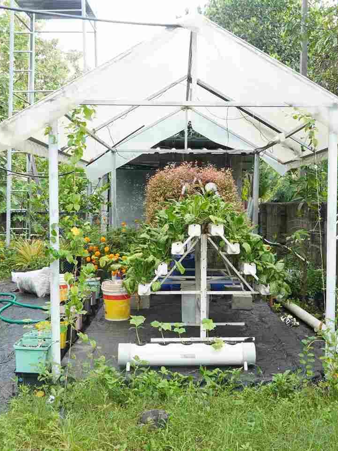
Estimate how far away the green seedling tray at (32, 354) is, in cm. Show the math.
Edges: (32, 330), (32, 374)
Actual size ≈ 29.9 cm
Size in the image = 374 - 330 = 44 px
Focal length ≈ 470 px
Depth = focal length × actual size / size in the image = 470 × 29.9 / 44 = 319.4 cm
